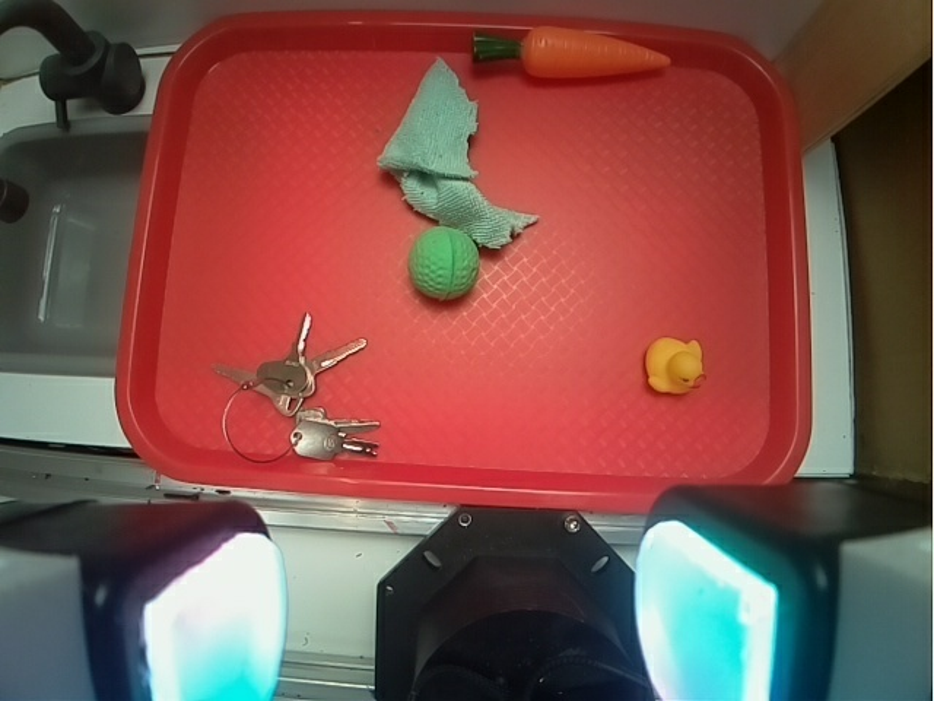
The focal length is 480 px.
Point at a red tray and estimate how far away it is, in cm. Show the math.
Position in the image: (613, 219)
Edge pixels: (134, 244), (806, 274)
Size in pixels = √((806 - 134)² + (274 - 244)²) = 673 px
True size ≈ 42.7 cm
Depth = focal length · true size / size in pixels = 480 · 42.7 / 673 = 30.5 cm
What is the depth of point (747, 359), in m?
0.30
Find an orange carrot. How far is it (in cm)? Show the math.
Position in the image: (584, 54)
Edge pixels: (475, 47), (669, 59)
Size in pixels = √((669 - 475)² + (59 - 47)²) = 194 px
True size ≈ 13.1 cm
Depth = focal length · true size / size in pixels = 480 · 13.1 / 194 = 32.4 cm
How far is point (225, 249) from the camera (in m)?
0.31
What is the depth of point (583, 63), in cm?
30.3
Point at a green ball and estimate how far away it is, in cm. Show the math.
Position in the image: (445, 263)
Edge pixels: (443, 227), (443, 300)
Size in pixels = 300 - 227 = 73 px
True size ≈ 4.3 cm
Depth = focal length · true size / size in pixels = 480 · 4.3 / 73 = 28.3 cm
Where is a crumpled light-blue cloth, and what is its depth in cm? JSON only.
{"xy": [440, 162], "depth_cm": 30.1}
